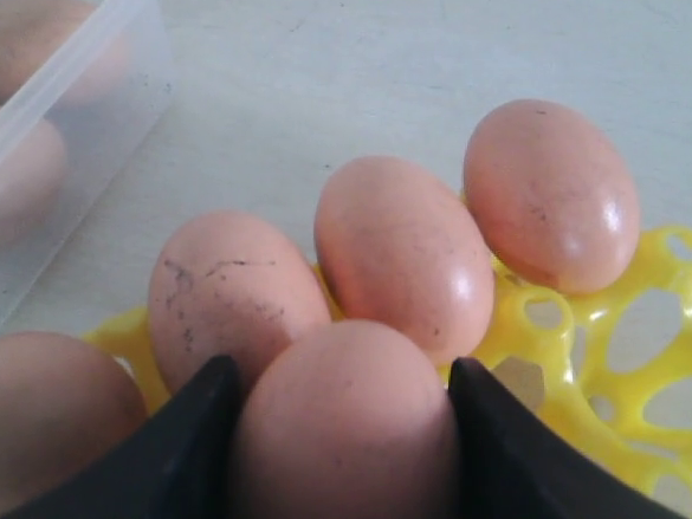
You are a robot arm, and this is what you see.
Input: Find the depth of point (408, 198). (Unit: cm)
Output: 13.7
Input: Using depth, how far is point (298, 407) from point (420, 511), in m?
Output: 0.023
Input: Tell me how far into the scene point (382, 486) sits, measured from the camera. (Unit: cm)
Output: 8.4
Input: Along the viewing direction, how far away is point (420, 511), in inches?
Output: 3.4
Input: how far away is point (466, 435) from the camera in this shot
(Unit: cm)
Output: 10.4
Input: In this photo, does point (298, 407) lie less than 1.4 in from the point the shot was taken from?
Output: No
